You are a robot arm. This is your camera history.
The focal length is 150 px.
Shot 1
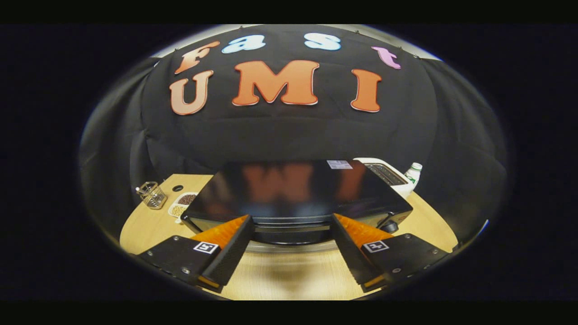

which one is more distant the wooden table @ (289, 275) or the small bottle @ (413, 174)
the small bottle
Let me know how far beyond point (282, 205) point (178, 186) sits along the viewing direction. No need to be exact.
0.33 meters
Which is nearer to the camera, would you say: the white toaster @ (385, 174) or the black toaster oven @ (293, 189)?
the black toaster oven
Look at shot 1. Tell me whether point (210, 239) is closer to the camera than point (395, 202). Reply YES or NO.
YES
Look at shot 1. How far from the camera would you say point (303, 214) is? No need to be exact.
0.19 meters
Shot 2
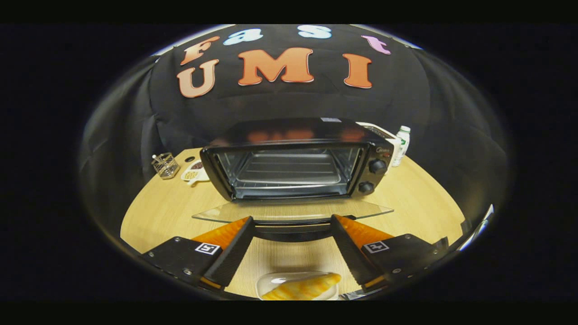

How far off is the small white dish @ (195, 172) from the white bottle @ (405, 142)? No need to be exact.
0.81 meters
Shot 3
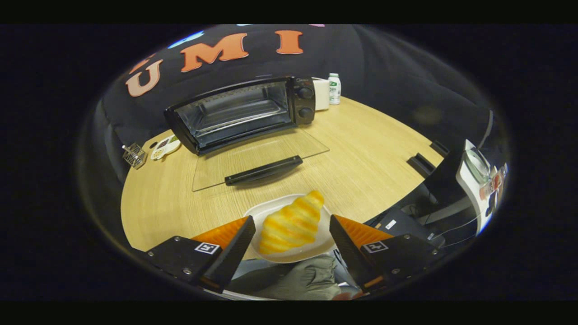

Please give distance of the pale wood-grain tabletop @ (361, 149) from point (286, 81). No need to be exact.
0.26 meters
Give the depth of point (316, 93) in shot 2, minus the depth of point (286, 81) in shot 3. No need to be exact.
0.33 meters
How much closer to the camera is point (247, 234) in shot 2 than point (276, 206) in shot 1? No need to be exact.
0.08 meters
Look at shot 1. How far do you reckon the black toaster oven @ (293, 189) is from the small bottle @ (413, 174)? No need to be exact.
0.42 meters
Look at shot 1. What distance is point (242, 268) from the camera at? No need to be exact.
0.24 meters
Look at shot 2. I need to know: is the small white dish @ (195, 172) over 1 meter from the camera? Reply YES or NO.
NO
